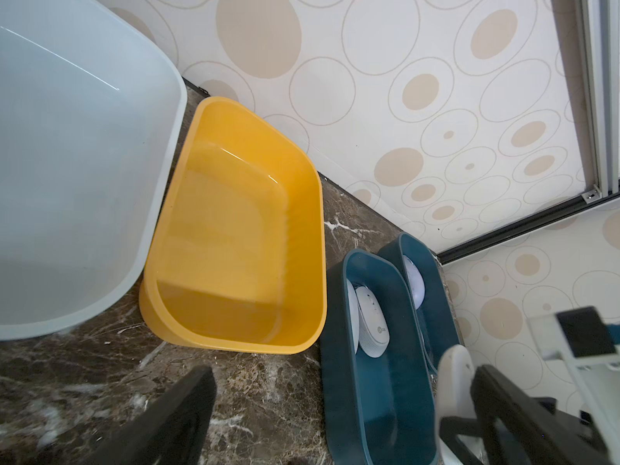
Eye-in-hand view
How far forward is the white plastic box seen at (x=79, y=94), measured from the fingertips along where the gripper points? I'd say 20.0 centimetres.
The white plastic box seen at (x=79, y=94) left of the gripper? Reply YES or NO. YES
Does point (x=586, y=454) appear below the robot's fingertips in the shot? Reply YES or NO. YES.
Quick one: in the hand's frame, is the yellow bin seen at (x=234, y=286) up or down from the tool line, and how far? The up/down offset of the yellow bin seen at (x=234, y=286) from the tool axis, in the gripper's frame, is 8.1 centimetres down.
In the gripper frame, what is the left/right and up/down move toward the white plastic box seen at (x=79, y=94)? Move the gripper 23.6 centimetres to the left and 8.7 centimetres up.
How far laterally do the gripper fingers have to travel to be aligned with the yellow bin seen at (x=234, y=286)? About 11.1 centimetres to the left, I think.
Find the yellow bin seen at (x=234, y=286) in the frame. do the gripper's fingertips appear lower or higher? In the frame, the gripper's fingertips appear lower than the yellow bin seen at (x=234, y=286).
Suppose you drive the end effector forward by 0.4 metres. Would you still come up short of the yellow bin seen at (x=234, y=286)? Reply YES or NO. NO
